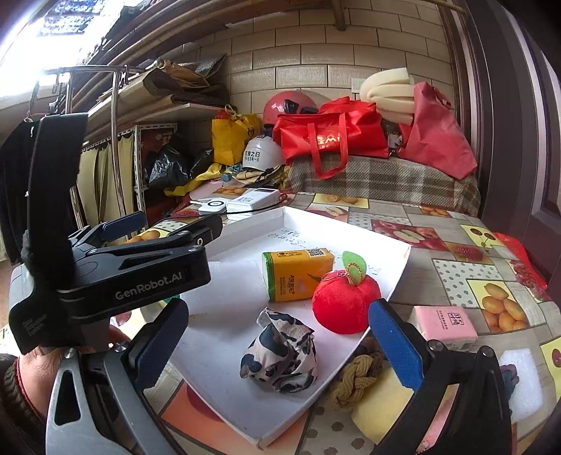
For this image, determine the depth of the spot at pixel (128, 195). I need it in centimeters. Roughly is fine.
=> 92
What's the distance to the red plush apple near (344, 305) from the camera position in centimeters? Roughly is fine.
=> 17
Tell me how far into the scene the pink tissue pack near (444, 326) sits, measured from the camera. I need it in centimeters. Roughly is fine.
=> 15
does the camera sit more than 10 centimeters from the orange tissue pack near (298, 275)
Write 1 for yes and 0 for no.
=> 1
camera to the spot at pixel (324, 226) distance pls
I need it in centimeters. Roughly is fine.
=> 36
Of the shallow white tray near (231, 315) and the crumpled patterned cloth near (281, 354), which is a longer way from the camera?
=> shallow white tray
What's the camera's distance to the spot at pixel (191, 363) in centimeters? Roughly is fine.
=> 16
Which is the more faraway one, the spot at pixel (332, 84) or the spot at pixel (117, 293)?
=> spot at pixel (332, 84)
